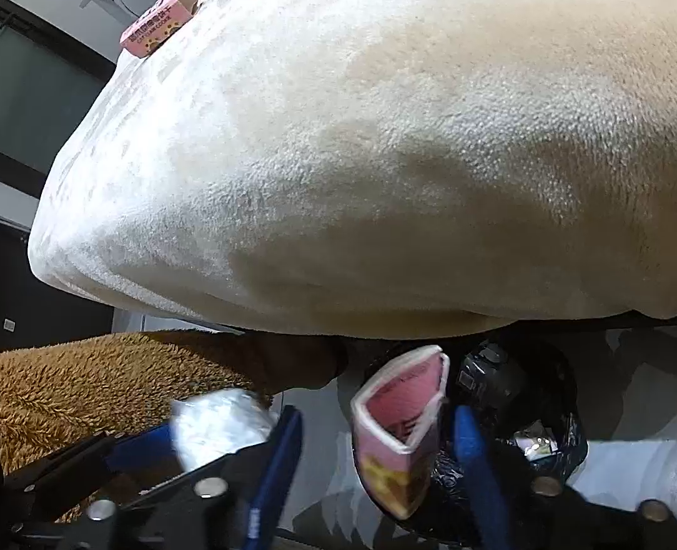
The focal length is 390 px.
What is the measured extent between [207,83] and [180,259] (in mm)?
81

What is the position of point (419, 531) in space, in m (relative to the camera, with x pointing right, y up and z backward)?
(0.077, -0.255, -0.315)

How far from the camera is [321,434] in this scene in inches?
23.03

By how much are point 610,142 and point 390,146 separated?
5.8 centimetres

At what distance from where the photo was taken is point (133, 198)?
0.522 ft

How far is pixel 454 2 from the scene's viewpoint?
86 mm

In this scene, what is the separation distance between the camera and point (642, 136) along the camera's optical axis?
0.220 ft

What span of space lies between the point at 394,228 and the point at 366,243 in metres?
0.014

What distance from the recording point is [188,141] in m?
0.139

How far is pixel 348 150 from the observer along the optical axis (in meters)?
0.105

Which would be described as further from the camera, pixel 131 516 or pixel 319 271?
pixel 319 271

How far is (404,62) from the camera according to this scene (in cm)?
9.2

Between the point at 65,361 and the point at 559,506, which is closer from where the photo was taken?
the point at 559,506

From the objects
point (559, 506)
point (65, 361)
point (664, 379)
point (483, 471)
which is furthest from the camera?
point (664, 379)

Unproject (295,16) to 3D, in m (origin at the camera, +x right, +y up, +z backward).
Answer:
(-0.019, 0.099, -0.122)

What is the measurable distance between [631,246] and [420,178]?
7.5 centimetres

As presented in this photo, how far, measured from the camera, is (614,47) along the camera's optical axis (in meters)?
0.063
